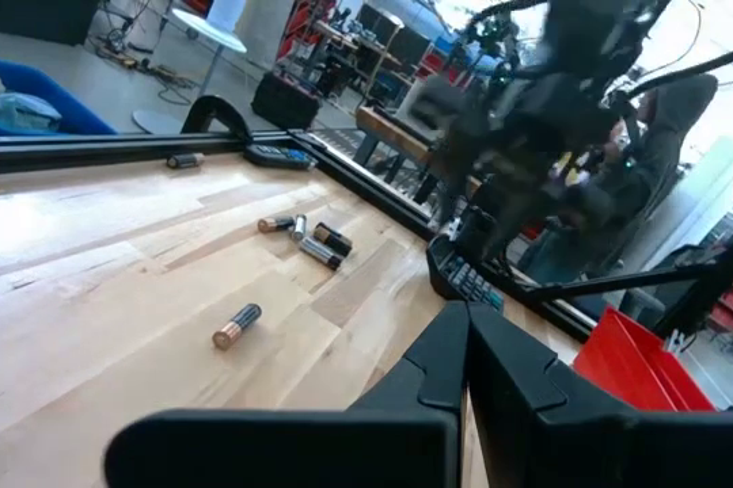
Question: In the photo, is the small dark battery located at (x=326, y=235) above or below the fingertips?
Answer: Above.

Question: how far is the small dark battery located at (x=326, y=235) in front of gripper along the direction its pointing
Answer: 41.1 cm.

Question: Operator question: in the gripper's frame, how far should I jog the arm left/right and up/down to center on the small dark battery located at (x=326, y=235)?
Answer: Left by 13.8 cm; down by 11.3 cm.

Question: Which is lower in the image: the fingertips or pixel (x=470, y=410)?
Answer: Pixel (x=470, y=410).

